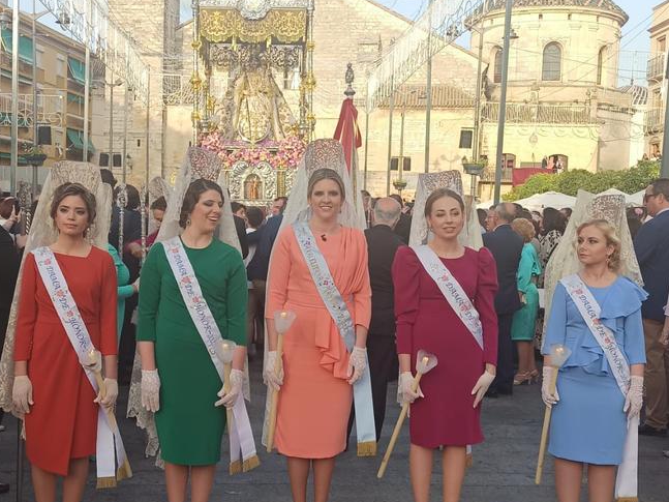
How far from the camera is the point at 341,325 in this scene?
452 cm

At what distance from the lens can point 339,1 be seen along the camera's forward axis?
4684 centimetres

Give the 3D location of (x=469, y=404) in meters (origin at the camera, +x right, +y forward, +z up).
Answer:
(0.68, 4.54, -0.77)

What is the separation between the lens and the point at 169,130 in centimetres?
4339

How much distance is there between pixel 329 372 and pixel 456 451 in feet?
2.55

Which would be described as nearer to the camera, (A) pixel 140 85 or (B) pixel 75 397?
(B) pixel 75 397

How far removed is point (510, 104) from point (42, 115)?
24.7 meters

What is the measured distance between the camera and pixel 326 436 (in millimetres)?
4475

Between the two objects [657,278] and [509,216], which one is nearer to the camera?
[657,278]

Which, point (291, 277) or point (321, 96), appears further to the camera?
point (321, 96)

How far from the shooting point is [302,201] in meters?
4.81

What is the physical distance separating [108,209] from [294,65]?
1056 inches

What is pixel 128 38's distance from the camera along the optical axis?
25.3m

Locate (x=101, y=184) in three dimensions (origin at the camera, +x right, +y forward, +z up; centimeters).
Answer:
(-122, 463, 35)

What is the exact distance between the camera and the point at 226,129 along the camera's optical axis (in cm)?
2918

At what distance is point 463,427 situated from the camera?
453cm

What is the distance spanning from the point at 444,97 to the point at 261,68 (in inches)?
790

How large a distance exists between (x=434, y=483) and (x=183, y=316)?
7.81 ft

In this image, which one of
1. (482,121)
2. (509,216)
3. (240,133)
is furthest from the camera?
(482,121)

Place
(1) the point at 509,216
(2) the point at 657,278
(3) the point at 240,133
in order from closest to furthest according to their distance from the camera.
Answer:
(2) the point at 657,278
(1) the point at 509,216
(3) the point at 240,133

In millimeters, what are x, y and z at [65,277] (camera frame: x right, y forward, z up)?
(-1265, 4147, -126)

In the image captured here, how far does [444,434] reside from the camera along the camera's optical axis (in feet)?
14.8

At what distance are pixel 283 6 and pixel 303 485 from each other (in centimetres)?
2557
